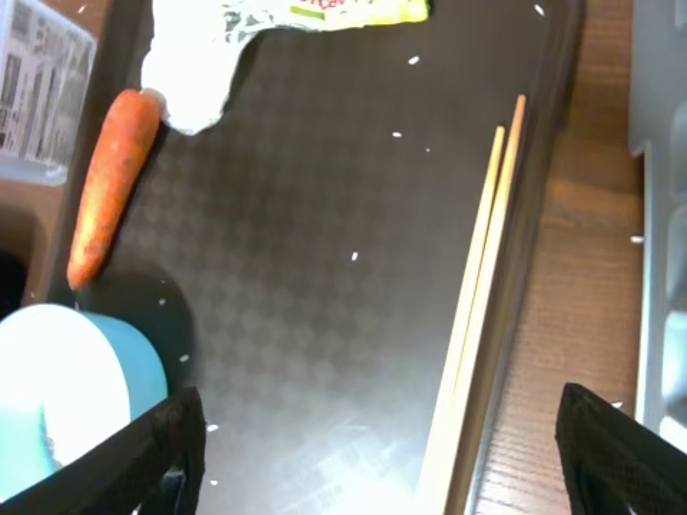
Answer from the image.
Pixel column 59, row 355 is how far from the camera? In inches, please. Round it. 13 in.
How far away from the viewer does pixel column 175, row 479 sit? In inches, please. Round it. 3 in.
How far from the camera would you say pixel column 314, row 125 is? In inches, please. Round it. 11 in.
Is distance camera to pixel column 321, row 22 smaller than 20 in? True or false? True.
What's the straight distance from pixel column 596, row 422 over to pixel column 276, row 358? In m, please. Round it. 0.22 m.
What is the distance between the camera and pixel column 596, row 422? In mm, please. 76 mm.
